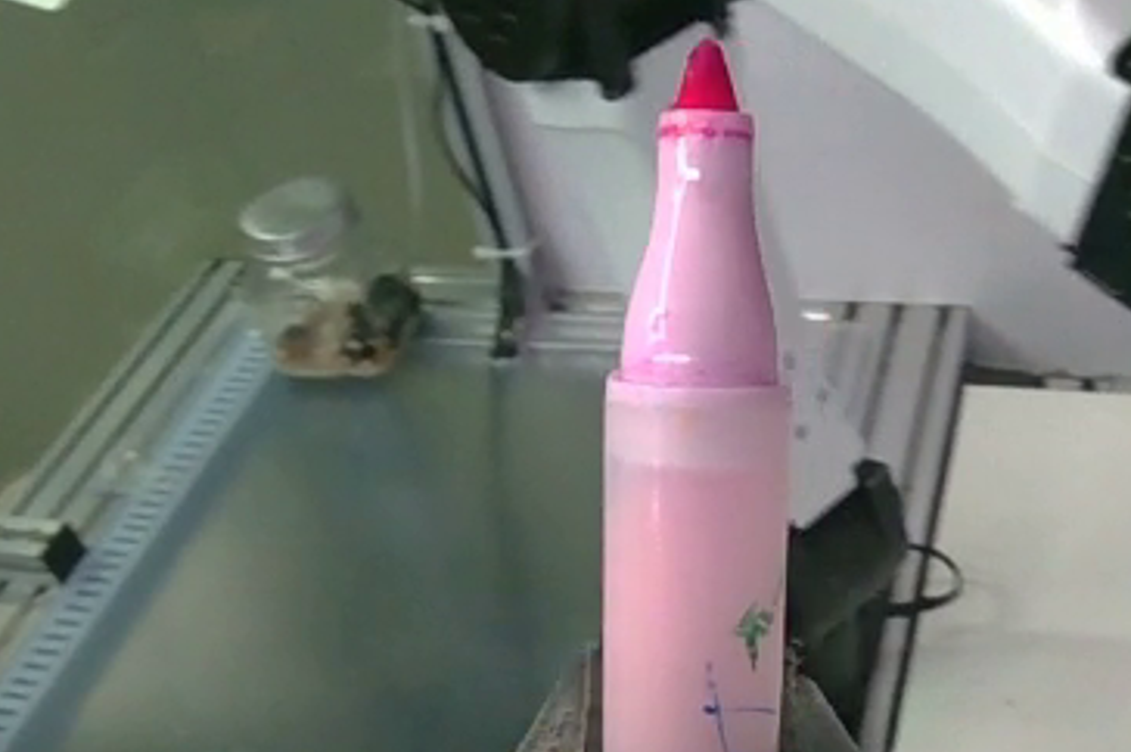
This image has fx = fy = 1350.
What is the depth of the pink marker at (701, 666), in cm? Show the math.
True span ≈ 1.4 cm
Endpoints: (604, 664), (781, 668)
Apparent span = √((781 − 604)² + (668 − 664)²) = 177 px
Distance = focal length × true span ÷ apparent span = 1350 × 1.4 ÷ 177 = 10.7 cm
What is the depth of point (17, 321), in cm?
157.8
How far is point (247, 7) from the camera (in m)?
1.096
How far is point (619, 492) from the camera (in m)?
0.102
